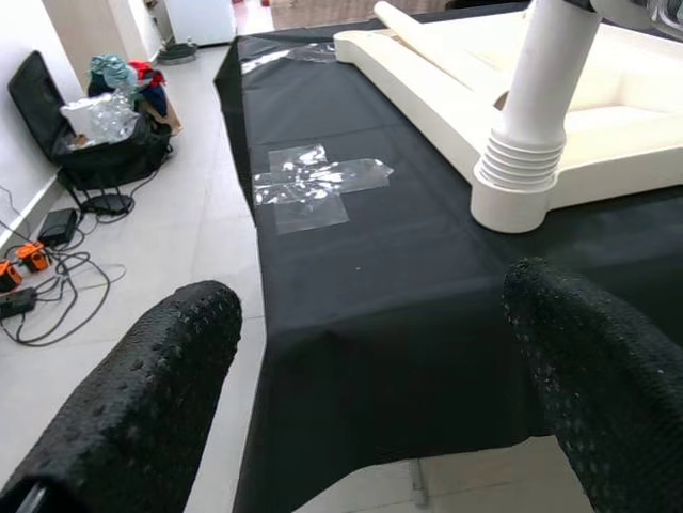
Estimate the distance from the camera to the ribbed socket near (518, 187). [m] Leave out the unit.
0.284
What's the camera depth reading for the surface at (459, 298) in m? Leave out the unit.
0.266
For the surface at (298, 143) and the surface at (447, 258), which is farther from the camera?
surface at (298, 143)
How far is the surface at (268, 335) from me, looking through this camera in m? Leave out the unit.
0.261
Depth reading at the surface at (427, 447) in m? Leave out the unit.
0.291
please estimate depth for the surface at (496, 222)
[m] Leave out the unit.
0.303
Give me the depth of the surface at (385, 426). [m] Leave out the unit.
0.280
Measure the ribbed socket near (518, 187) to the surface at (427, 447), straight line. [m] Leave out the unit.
0.183
